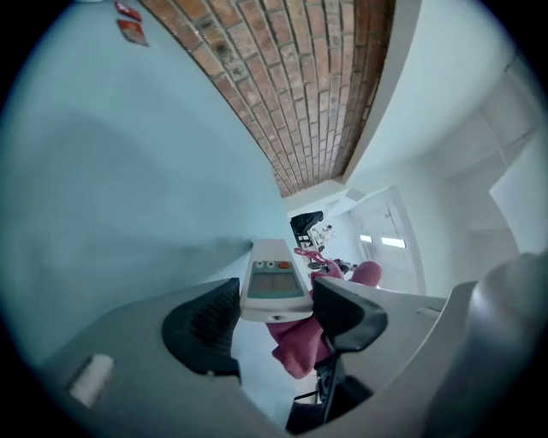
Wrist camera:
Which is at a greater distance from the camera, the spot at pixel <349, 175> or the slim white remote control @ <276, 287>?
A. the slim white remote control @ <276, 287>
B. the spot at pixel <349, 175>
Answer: B.
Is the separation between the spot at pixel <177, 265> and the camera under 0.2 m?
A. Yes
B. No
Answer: A.
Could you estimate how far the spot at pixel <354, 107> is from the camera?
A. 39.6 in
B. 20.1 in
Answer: B.
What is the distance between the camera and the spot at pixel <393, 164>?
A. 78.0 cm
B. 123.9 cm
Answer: B.
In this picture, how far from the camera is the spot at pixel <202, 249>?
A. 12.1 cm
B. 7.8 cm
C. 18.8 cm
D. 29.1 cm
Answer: A.
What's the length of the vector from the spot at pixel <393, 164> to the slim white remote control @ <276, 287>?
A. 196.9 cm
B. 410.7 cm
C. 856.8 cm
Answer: A.
